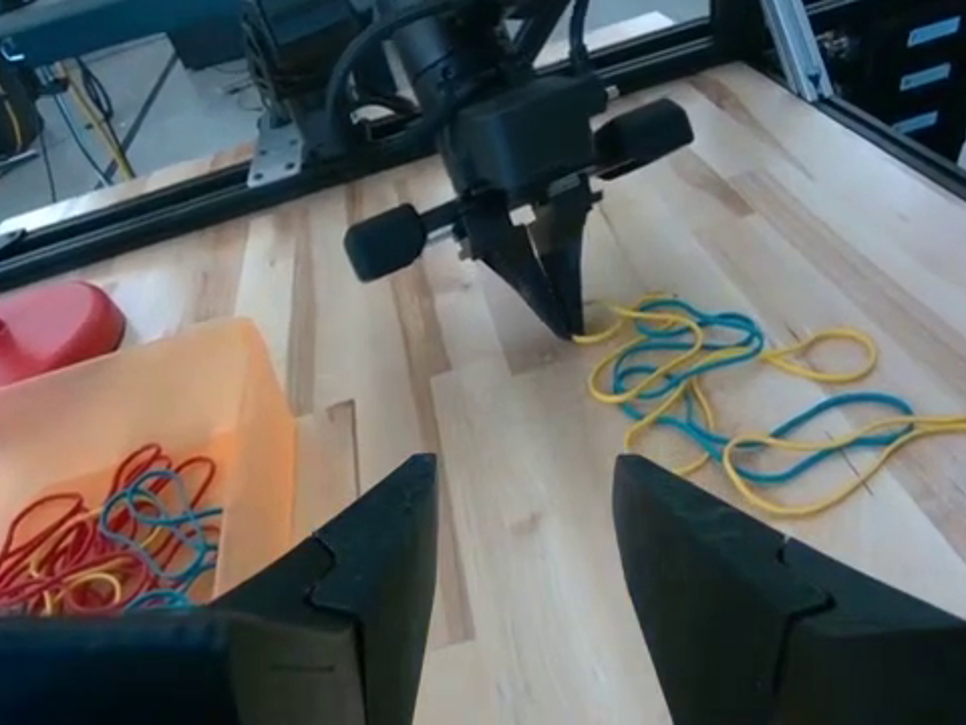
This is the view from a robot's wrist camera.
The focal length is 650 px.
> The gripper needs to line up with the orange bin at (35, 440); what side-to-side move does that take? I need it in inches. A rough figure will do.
Left: 10 in
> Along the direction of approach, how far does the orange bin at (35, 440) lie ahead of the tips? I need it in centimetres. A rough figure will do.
23 cm
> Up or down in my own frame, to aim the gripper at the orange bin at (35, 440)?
Down
